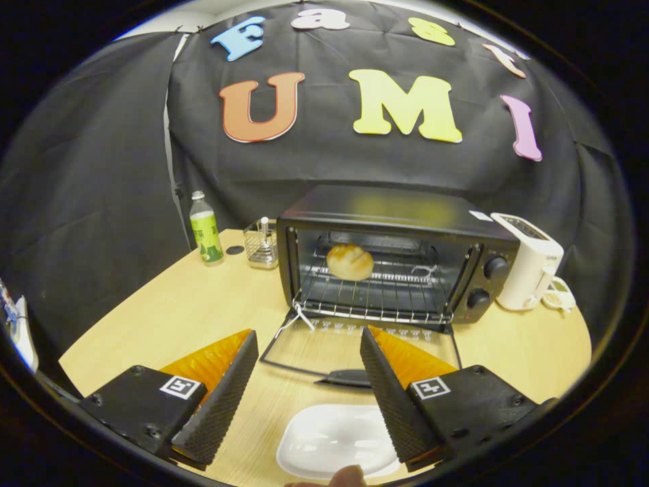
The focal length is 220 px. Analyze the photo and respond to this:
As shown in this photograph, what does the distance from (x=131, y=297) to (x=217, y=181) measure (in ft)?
1.709

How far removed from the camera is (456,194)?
0.577 metres

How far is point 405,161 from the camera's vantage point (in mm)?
576

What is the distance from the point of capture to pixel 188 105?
0.550m

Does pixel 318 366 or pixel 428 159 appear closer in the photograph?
pixel 318 366

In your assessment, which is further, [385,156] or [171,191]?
[171,191]

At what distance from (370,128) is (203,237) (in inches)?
22.27

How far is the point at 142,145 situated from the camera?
51.4 centimetres

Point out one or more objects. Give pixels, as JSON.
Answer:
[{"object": "white plate", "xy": [332, 439]}]

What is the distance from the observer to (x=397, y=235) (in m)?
0.249

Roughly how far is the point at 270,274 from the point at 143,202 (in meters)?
0.595

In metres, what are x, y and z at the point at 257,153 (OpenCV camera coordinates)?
(-0.208, -0.334, 0.632)

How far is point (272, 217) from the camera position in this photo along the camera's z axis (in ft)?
2.335

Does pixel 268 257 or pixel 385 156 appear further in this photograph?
pixel 385 156

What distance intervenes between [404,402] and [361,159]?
25.39 inches

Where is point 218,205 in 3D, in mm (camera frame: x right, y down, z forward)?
(-388, -165, 736)

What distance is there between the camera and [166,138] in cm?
60.2

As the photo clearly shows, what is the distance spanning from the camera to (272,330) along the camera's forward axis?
12.63 inches
